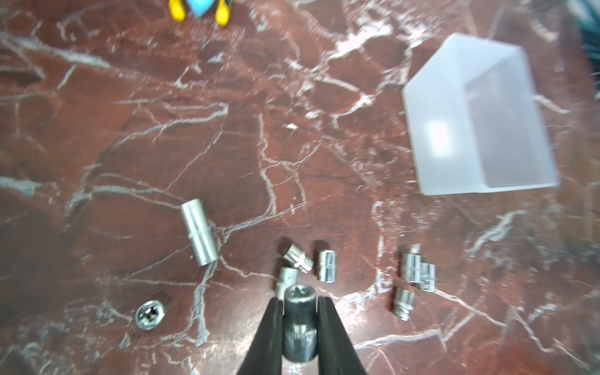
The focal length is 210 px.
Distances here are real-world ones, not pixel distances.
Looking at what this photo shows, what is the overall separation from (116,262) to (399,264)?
0.839 feet

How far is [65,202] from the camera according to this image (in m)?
0.154

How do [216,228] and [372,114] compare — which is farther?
[372,114]

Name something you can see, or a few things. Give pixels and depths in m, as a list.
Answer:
- dark socket [299,327]: 0.076 m

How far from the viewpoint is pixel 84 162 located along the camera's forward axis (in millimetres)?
162

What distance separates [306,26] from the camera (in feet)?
0.798

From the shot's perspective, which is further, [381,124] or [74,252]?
[381,124]

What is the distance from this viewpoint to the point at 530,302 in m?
0.272

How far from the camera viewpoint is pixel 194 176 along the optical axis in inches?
7.18

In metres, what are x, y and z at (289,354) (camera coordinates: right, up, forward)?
(-0.003, -0.047, 0.062)

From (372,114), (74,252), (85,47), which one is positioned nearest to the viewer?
(74,252)

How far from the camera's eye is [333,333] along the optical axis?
0.070 metres

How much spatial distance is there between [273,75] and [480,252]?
317 millimetres

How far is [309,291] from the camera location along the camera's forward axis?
0.297 feet

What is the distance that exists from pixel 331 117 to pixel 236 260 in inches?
6.54

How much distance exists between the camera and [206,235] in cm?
16.5

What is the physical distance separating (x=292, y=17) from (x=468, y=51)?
19.2 centimetres

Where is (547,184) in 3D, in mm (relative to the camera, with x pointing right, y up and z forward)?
(247, 2, 208)
